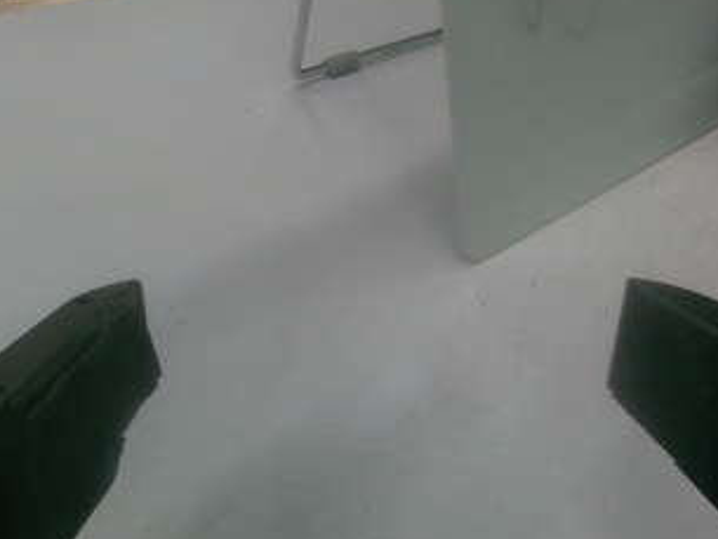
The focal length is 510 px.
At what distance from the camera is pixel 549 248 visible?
19.3cm

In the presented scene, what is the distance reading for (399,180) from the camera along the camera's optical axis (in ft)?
0.709

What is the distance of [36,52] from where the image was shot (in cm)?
27.5

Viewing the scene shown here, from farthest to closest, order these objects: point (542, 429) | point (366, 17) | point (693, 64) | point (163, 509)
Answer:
point (366, 17), point (693, 64), point (542, 429), point (163, 509)

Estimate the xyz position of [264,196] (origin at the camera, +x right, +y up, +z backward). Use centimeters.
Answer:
(-3.8, 2.9, -20.5)

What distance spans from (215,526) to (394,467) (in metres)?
0.047

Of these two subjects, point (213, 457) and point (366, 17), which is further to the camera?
point (366, 17)

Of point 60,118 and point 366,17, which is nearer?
point 60,118

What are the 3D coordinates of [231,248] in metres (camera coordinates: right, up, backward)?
(-0.047, 0.008, -0.184)

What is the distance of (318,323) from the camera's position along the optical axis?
164 millimetres

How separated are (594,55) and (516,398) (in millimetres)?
122

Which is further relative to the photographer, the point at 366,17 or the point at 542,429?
the point at 366,17

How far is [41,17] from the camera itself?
307mm

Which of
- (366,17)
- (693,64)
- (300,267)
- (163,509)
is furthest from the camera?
(366,17)

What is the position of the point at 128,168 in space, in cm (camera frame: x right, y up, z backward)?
(-9.8, 4.3, -21.2)

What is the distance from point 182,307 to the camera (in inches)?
6.49

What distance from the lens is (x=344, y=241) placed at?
19.0 cm

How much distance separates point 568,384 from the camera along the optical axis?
0.154 metres

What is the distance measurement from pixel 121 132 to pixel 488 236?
0.170 meters

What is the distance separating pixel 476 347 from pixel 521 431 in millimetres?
29

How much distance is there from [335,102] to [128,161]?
10.4cm

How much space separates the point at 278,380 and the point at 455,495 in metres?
0.057

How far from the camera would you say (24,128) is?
227 mm
